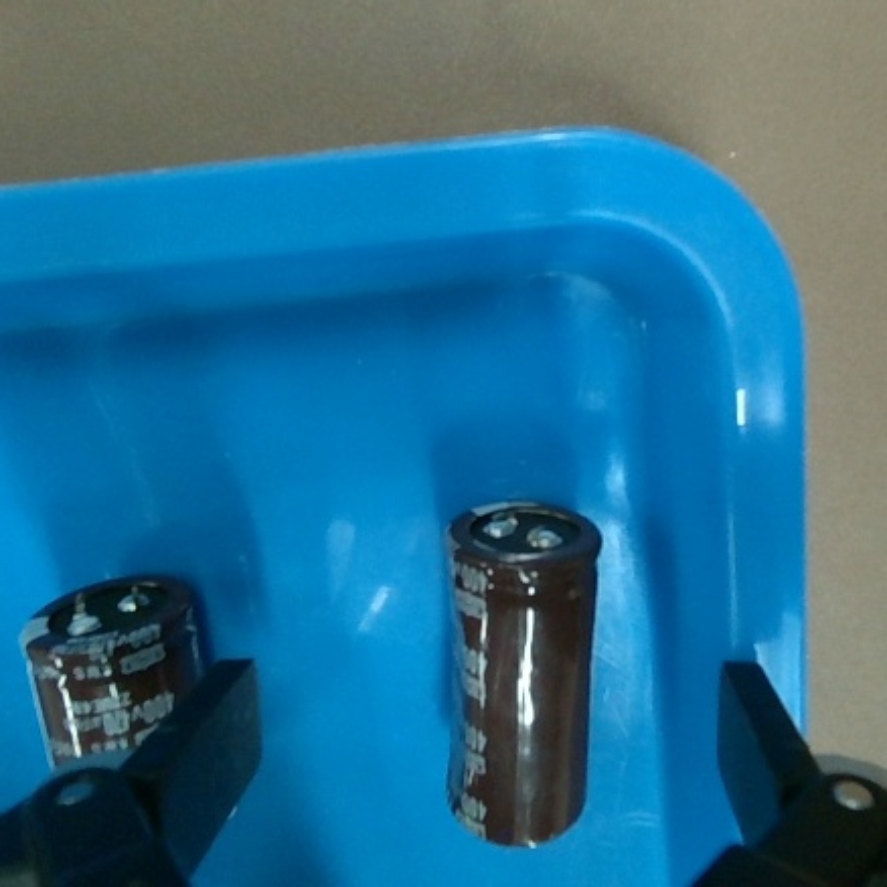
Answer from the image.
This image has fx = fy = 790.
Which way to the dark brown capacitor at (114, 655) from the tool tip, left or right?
left
